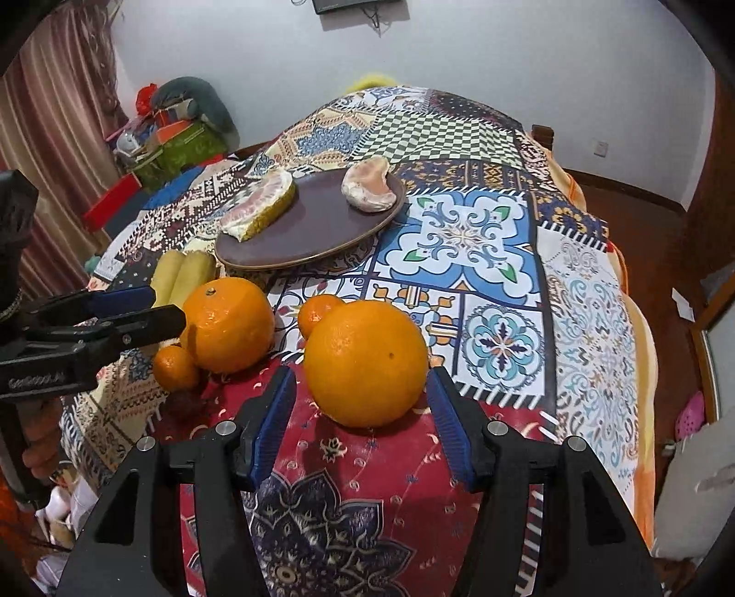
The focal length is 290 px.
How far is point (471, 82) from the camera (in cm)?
96.1
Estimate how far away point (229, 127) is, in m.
1.371
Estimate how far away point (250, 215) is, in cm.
27.3
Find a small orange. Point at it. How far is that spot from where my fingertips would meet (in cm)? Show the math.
Where the fingertips would meet: at (361, 383), depth ≈ 12.9 cm
Small orange: at (312, 312), depth ≈ 16.7 cm
Forward = object depth - fingertip depth = 16.7 - 12.9 = 3.8 cm
Right of the fingertips ≈ -2.9 cm
Down from the fingertips ≈ -3.2 cm
Distance = sqrt(forward^2 + right^2 + down^2) = sqrt(3.8^2 + (-2.9)^2 + (-3.2)^2) = 5.8 cm
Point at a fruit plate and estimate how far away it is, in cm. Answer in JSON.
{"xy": [320, 224], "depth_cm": 26.6}
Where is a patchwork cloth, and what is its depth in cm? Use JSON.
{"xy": [499, 270], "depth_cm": 19.9}
